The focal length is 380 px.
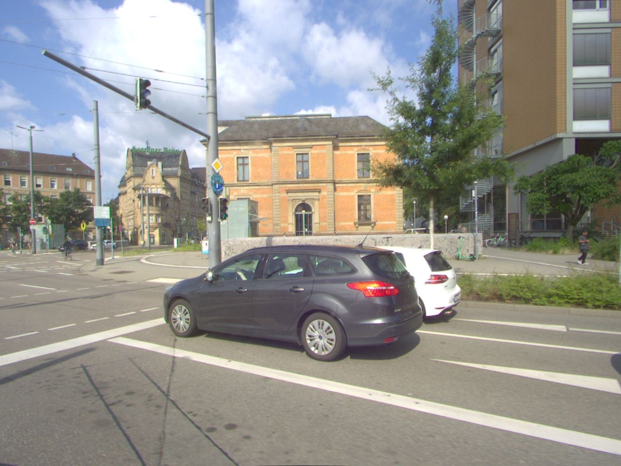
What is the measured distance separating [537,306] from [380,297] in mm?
5492

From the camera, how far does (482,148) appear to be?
1087cm

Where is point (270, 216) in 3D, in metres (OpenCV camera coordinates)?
(-4.15, -1.68, 39.17)

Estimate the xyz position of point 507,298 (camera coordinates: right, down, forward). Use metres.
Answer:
(4.66, 1.49, 9.15)

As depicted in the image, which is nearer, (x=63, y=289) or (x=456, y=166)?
(x=456, y=166)

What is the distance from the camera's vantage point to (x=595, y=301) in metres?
8.14

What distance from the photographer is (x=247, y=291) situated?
549 cm

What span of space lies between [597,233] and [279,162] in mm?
26560

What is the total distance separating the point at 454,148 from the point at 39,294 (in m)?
13.1

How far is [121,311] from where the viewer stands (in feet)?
28.4

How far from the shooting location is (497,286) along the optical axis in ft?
30.0

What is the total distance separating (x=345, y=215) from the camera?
3897 centimetres

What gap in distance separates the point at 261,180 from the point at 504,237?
23.1m

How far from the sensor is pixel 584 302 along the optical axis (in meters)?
8.22

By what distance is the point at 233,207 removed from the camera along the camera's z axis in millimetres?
30084

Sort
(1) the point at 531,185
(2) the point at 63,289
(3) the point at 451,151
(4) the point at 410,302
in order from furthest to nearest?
(1) the point at 531,185, (2) the point at 63,289, (3) the point at 451,151, (4) the point at 410,302

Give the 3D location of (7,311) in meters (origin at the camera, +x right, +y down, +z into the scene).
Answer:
(-7.16, 1.77, 8.79)

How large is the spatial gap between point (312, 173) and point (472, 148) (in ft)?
94.3

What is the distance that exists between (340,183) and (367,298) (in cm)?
3473

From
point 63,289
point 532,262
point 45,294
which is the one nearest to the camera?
point 45,294

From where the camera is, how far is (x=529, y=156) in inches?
1208

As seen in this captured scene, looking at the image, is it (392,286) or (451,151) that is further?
(451,151)

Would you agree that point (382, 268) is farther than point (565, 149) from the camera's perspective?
No
